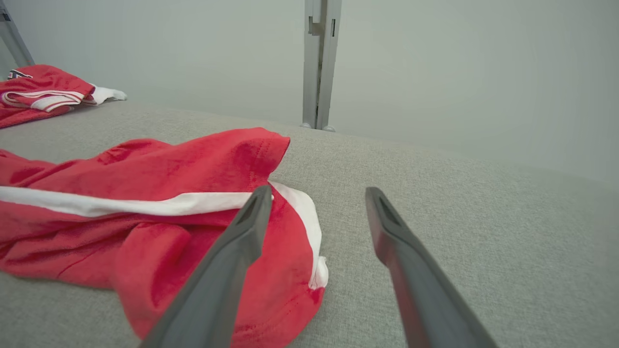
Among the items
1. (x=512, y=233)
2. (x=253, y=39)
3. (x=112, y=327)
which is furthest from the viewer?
(x=253, y=39)

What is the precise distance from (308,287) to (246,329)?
4.6 cm

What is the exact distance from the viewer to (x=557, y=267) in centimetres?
19.8

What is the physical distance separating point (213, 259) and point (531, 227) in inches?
11.94

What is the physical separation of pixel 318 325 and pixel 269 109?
62.9cm

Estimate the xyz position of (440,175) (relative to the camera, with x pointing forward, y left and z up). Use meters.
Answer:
(0.296, -0.163, -0.003)

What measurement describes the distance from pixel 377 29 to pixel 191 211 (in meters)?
0.56

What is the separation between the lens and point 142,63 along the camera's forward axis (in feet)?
2.30

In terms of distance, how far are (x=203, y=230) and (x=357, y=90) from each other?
55.0 centimetres

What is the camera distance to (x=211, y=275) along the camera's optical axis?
6.4 centimetres

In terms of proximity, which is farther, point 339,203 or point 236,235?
point 339,203

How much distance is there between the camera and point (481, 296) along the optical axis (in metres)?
0.17

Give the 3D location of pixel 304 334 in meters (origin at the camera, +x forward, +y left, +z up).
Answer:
(0.149, 0.003, -0.102)

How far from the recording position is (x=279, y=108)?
0.69 m

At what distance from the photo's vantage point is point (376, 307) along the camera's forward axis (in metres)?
0.16

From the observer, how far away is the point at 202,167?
178 millimetres

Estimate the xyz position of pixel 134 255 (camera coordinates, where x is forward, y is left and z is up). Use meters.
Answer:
(0.134, 0.100, -0.047)

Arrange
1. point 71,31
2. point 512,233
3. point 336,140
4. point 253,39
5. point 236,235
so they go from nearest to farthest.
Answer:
point 236,235, point 512,233, point 336,140, point 253,39, point 71,31

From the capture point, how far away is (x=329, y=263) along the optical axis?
18.6cm

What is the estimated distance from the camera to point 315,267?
0.16 meters

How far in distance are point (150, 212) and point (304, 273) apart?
11.2 centimetres

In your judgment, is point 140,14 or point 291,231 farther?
point 140,14

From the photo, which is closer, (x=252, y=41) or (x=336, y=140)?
(x=336, y=140)
